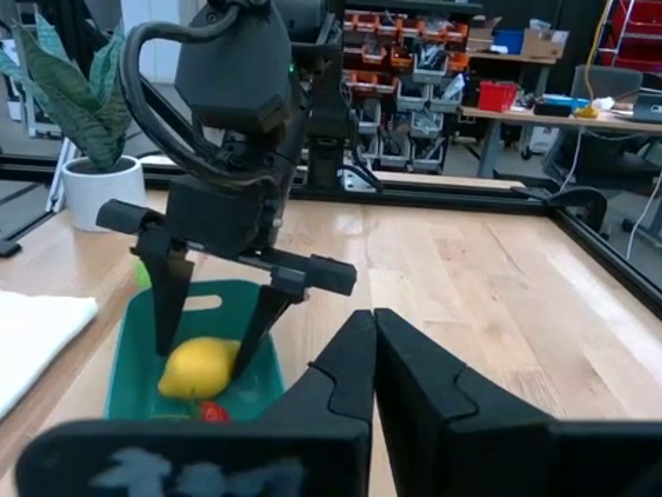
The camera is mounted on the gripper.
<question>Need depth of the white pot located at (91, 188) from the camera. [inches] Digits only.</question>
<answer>21.4</answer>
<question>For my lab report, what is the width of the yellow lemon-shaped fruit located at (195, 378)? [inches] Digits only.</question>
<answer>1.8</answer>
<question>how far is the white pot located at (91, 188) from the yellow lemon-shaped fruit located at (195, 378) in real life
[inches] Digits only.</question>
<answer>13.9</answer>
